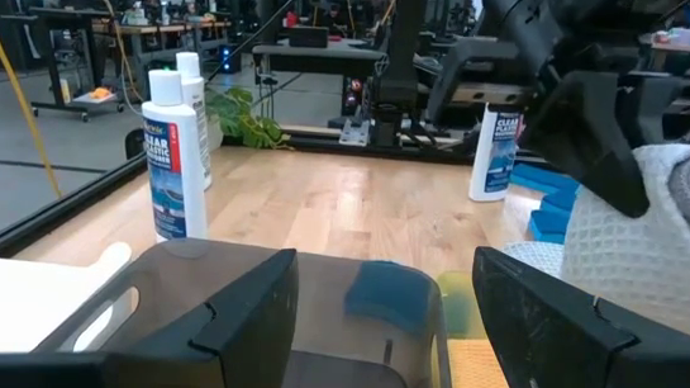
**Question:** Compute the depth of the surface at <432, 159> in camera coordinates. (in inches)
**Answer:** 29.1 inches

**Question:** How far is the surface at <602, 386> from me, looking through this camera in inches?
**Answer:** 2.4 inches

**Question:** Is the surface at <469, 121> set back farther from the camera than the surface at <646, 251>? True or false?
**Answer:** true

**Question:** Using depth, how far is the surface at <469, 121> from the surface at <602, 386> in inches?
**Answer:** 7.5 inches

**Question:** the depth at the surface at <119, 83> in inches?
**Answer:** 174.6 inches

